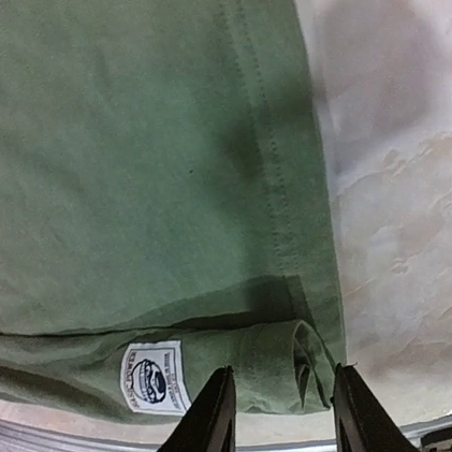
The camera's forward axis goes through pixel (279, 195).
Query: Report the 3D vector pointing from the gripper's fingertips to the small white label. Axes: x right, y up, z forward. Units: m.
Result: (-0.065, -0.042, 0.067)
